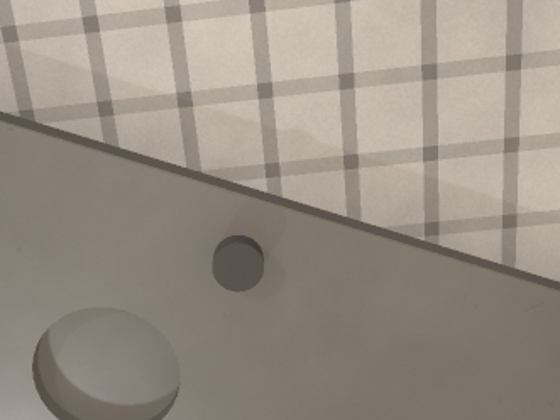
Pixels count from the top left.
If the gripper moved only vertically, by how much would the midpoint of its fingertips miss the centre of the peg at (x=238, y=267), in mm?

37

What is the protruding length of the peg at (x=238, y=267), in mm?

8

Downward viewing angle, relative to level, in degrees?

74

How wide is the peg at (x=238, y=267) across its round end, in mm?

16

